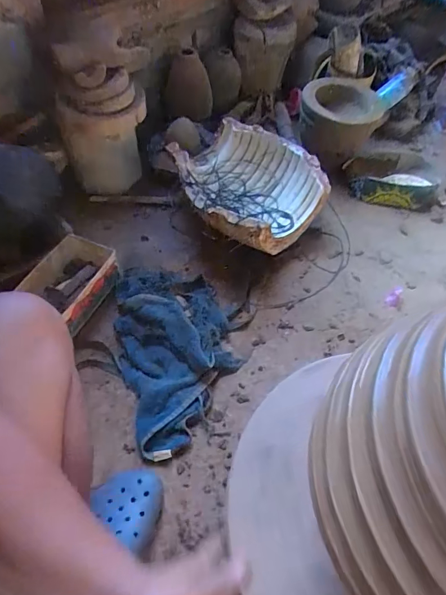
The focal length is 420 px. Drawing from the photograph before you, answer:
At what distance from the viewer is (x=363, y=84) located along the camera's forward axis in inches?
46.72

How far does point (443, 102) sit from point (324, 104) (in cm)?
48.1

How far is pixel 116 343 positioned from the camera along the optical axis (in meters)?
0.84

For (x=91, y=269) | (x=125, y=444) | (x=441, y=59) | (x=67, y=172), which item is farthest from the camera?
(x=441, y=59)

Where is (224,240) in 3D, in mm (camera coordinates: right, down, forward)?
(4, -126, 922)

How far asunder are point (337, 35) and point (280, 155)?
432 mm

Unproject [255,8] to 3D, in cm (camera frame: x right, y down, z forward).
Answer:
(9.2, -80.2, 115.5)

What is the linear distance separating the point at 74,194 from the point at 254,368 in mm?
627

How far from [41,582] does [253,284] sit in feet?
2.25

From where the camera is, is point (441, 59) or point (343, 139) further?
point (441, 59)

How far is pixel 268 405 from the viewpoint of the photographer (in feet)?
1.71

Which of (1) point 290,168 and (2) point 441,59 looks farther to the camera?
(2) point 441,59

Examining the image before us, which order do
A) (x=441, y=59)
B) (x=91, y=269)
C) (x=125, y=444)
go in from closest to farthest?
(x=125, y=444), (x=91, y=269), (x=441, y=59)

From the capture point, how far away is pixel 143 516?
2.108ft

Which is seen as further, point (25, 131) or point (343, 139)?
point (343, 139)

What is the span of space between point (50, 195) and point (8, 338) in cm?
68.9

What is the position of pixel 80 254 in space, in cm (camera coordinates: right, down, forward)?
(-30.9, -9.4, 90.2)

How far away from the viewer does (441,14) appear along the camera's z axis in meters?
1.28

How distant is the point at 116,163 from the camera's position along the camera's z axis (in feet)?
3.36

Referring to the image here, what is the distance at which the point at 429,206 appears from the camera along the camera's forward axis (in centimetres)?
110.2

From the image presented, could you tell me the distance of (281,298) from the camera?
933mm

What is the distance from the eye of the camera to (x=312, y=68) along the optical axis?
128.8cm

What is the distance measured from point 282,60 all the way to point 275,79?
86 millimetres
